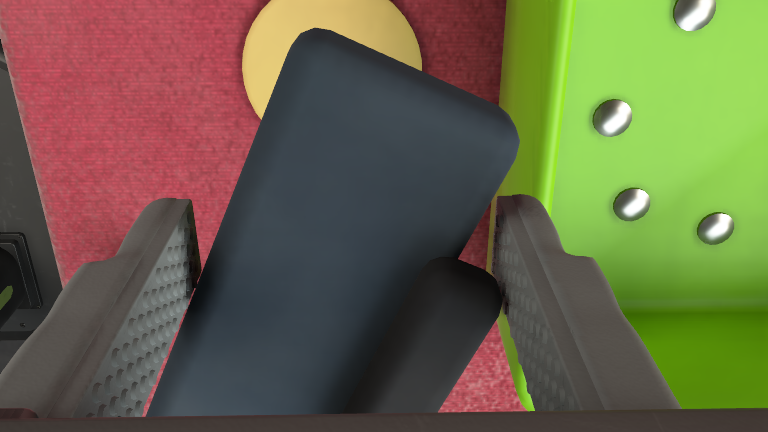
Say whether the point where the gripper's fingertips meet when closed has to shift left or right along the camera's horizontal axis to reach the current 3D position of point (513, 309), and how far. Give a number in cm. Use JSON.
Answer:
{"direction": "right", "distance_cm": 3.5}

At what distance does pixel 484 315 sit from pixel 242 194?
0.06m

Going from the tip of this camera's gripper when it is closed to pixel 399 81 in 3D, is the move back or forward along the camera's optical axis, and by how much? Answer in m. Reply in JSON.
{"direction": "back", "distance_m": 0.034}

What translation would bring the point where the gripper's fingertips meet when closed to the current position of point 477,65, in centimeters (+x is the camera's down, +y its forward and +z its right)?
(-8.9, 22.2, 6.2)

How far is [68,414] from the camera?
95 mm

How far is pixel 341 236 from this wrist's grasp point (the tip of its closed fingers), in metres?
0.02

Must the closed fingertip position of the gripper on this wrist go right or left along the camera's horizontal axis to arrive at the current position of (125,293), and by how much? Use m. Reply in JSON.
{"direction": "left", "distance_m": 0.037}

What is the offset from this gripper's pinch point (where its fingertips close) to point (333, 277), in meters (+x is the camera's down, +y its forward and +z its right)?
(0.009, -0.018, -0.002)

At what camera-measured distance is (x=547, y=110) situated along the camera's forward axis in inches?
11.23

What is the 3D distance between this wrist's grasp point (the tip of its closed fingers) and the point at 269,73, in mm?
237

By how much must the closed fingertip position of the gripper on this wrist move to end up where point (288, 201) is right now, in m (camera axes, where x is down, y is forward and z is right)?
(-0.007, -0.026, -0.010)

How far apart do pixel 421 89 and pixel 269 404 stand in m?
0.08

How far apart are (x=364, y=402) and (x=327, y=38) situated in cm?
7.8

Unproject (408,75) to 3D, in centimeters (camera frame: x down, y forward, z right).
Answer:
(-2.7, 13.2, 0.5)

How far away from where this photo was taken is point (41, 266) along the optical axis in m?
1.04

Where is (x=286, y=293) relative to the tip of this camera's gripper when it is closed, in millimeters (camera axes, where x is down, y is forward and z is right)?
(12, -16, -12)

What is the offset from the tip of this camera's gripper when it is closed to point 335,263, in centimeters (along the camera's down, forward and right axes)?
(0.6, -1.9, -0.1)

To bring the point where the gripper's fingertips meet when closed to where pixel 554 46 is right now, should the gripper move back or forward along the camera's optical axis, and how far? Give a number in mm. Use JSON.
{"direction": "forward", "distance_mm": 110}

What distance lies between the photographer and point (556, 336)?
11.1cm

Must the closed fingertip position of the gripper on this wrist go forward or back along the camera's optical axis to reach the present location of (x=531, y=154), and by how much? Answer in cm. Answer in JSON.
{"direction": "forward", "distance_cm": 14.7}
